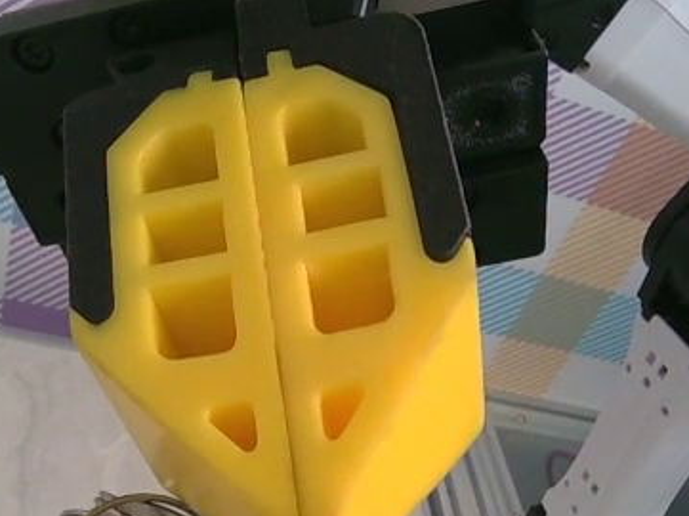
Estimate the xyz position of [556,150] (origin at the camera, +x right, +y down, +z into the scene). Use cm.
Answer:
(19.7, -9.9, 71.8)

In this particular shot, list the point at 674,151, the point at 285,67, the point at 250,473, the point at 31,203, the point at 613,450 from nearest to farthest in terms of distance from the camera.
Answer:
the point at 250,473 < the point at 285,67 < the point at 31,203 < the point at 613,450 < the point at 674,151

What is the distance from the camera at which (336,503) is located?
76 mm

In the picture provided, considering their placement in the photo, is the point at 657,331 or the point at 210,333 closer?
the point at 210,333

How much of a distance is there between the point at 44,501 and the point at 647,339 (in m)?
0.442

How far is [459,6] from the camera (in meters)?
0.135

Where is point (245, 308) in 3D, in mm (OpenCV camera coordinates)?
(-12, 6, 87)

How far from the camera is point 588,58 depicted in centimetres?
24.0

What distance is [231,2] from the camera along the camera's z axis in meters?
0.119

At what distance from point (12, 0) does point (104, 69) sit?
0.550 metres

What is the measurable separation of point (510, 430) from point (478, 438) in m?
0.059

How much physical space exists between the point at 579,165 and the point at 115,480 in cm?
50.8

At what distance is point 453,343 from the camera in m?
0.087

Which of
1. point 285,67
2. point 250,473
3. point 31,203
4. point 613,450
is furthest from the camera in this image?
point 613,450

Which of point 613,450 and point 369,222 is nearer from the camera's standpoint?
point 369,222

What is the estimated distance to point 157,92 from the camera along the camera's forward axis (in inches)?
4.14

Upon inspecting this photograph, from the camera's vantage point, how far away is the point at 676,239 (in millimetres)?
395

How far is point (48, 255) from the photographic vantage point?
72.2cm

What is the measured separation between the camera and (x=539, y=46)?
0.139 m

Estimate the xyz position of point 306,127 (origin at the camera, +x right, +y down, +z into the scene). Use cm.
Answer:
(-0.5, -1.7, 10.2)

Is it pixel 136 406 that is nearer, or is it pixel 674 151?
pixel 136 406

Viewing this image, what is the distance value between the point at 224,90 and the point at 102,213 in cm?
2.3

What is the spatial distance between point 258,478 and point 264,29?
0.206 feet
